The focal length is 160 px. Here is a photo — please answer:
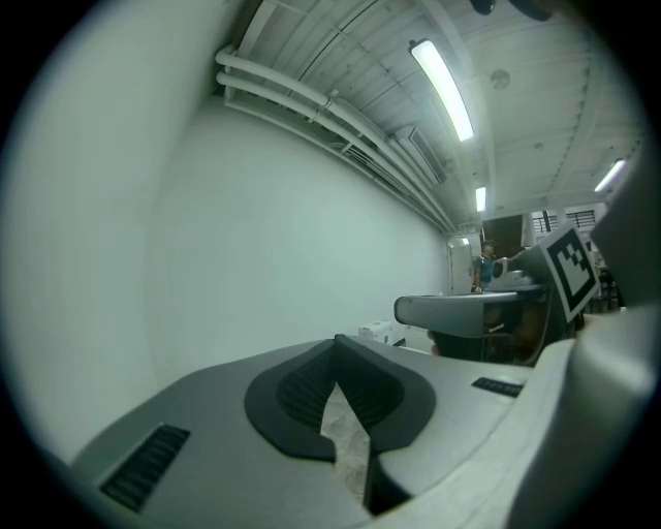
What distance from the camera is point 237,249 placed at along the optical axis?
0.96m

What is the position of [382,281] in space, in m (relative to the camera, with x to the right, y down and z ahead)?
(0.643, 0.236, 1.874)

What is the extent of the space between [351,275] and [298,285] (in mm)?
586

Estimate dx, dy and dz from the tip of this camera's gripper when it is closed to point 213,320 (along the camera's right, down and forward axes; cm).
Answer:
(-75.1, 31.5, 70.5)

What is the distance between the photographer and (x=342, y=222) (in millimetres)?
1565

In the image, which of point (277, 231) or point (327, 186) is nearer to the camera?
point (277, 231)

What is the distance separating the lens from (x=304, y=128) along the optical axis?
1.34 m

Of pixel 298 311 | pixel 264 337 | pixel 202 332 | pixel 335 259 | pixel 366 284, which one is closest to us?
pixel 202 332

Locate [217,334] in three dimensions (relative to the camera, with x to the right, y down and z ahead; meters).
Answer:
(-0.726, 0.459, 0.817)

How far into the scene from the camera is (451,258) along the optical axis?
14.022 feet

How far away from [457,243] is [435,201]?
3.08m

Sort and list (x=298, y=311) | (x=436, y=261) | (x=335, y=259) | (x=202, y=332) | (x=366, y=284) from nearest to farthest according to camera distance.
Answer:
(x=202, y=332)
(x=298, y=311)
(x=335, y=259)
(x=366, y=284)
(x=436, y=261)

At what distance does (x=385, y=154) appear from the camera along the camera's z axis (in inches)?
61.19

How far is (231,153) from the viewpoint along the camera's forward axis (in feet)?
3.08

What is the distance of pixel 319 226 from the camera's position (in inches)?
54.67

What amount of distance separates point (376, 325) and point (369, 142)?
6.292 ft

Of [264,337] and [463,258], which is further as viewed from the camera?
[463,258]

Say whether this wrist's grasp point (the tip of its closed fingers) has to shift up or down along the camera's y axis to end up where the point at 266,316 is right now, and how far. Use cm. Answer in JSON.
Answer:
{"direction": "down", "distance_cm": 33.3}

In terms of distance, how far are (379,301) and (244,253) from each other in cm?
152.6

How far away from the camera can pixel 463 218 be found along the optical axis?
10.728ft

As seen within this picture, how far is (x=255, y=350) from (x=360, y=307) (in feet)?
3.53

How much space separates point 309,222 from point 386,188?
4.746 feet

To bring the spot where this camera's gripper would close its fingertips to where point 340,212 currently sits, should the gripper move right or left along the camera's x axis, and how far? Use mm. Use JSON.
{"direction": "right", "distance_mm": 89}

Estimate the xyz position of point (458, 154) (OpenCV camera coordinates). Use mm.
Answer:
(1736, -1481, 1514)

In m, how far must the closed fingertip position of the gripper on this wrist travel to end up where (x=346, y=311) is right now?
1.44

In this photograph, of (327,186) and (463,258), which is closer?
(327,186)

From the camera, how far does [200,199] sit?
32.06 inches
